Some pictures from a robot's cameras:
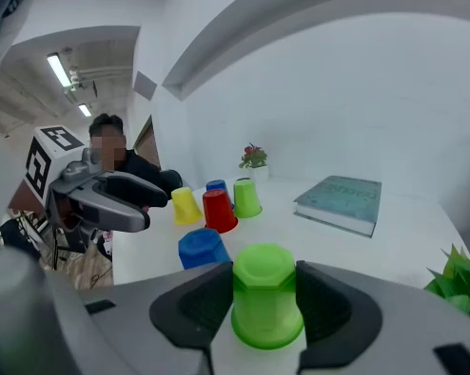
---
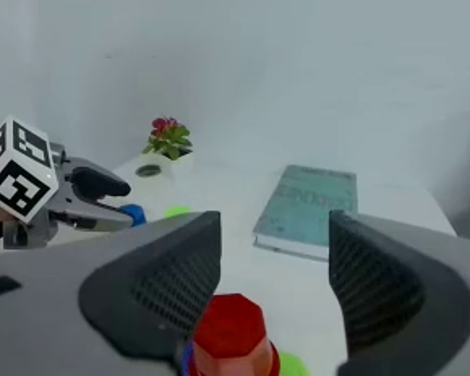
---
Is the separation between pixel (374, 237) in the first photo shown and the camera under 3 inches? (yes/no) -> no
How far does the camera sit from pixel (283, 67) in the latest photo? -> It's 19.2 inches away.
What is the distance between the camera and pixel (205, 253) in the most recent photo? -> Roughly 4.6 inches from the viewpoint.
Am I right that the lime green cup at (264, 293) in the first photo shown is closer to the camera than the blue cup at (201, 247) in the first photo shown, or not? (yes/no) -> yes
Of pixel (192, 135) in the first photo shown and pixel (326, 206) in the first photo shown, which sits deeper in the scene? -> Pixel (192, 135) in the first photo shown is deeper.
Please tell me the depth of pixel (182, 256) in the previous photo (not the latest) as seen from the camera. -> Roughly 5.4 inches.
